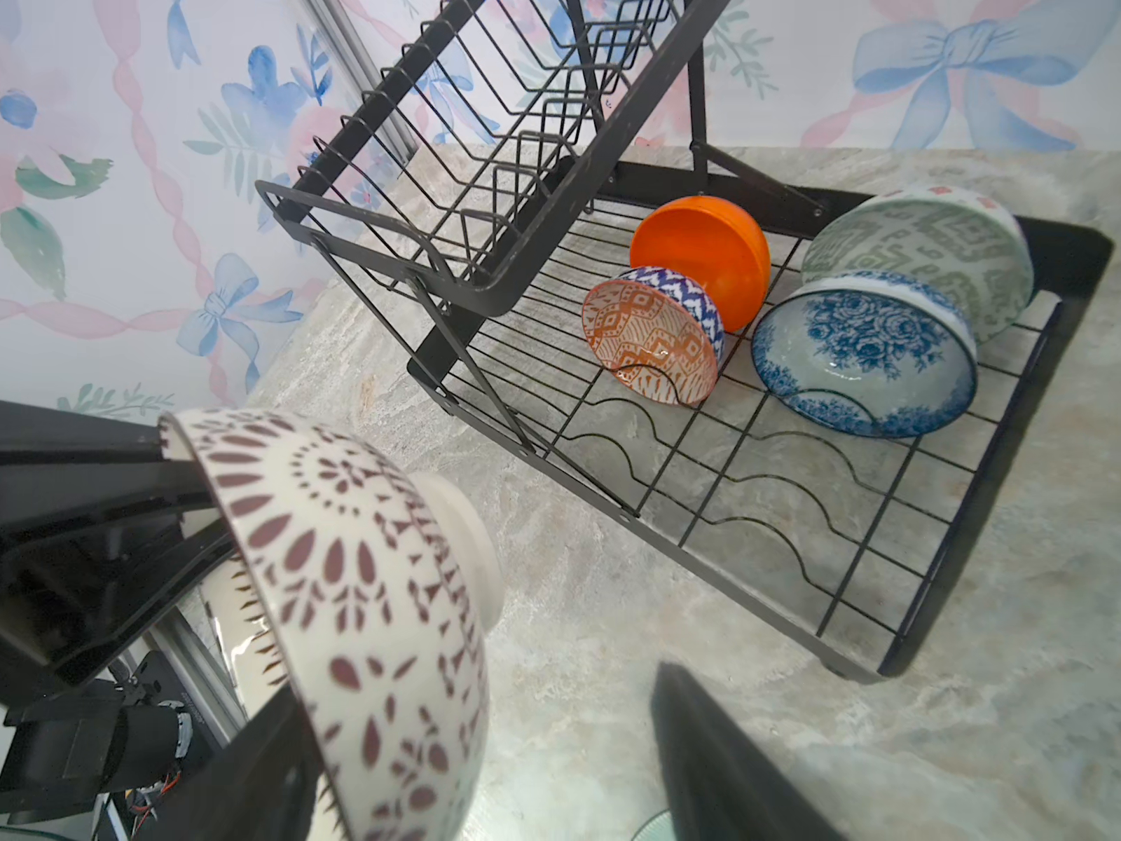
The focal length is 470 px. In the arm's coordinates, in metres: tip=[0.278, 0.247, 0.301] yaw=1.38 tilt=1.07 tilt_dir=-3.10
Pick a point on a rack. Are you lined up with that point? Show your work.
Rack: pixel (822, 523)
Going straight down, the gripper lands at: (484, 689)
Offset right in the picture ≈ 0.136 m
Offset up in the picture ≈ 0.106 m
Picture right, in the arm's axes = (cos(yaw), sin(yaw)) = (cos(1.38), sin(1.38)) = (0.190, 0.982)
Picture up, in the arm's axes = (-sin(yaw), cos(yaw)) = (-0.982, 0.190)
Move = offset right · picture right + offset up · picture up = 0.136 · (0.190, 0.982) + 0.106 · (-0.982, 0.190) = (-0.078, 0.154) m
Target = tip + move = (0.278, 0.247) + (-0.078, 0.154) = (0.200, 0.401) m
Distance to move = √((-0.078)² + 0.154²) = 0.173 m
Lined up (within 0.02 m)? 0.173 ≥ 0.02, so no
